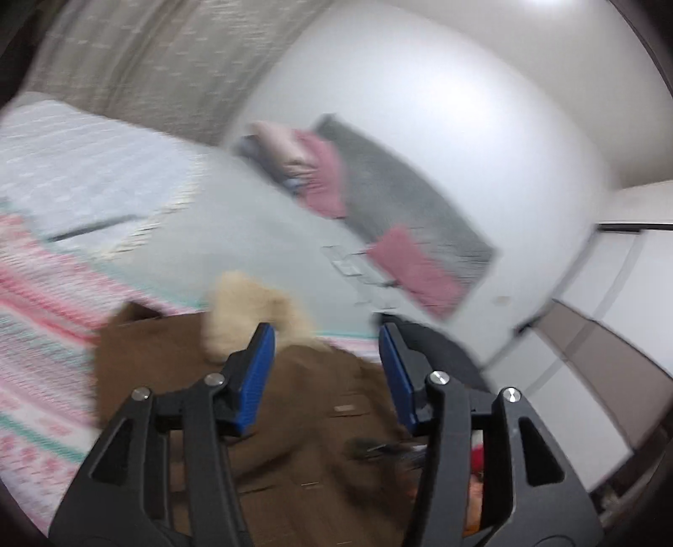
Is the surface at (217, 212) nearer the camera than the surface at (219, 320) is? no
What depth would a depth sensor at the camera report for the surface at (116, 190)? 44.8 cm
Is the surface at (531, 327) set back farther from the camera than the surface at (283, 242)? yes
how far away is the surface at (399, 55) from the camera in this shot 159.0 cm
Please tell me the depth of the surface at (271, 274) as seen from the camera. 70.0 cm
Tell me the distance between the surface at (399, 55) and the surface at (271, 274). 219.7 cm
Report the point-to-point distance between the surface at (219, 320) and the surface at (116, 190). 44.1 cm
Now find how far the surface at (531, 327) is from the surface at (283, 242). 196.4 cm
